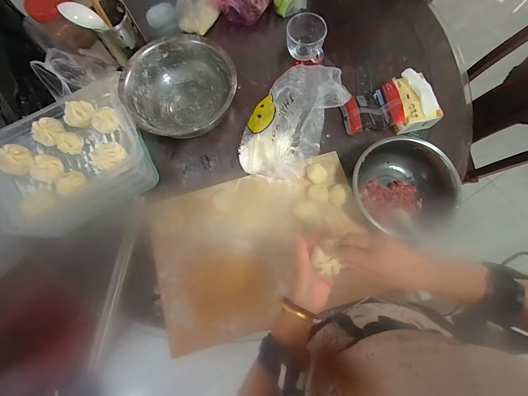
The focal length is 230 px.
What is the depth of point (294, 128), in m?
0.483
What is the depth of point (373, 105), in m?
0.573
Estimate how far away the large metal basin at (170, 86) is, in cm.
60.3
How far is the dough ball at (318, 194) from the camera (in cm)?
54.5
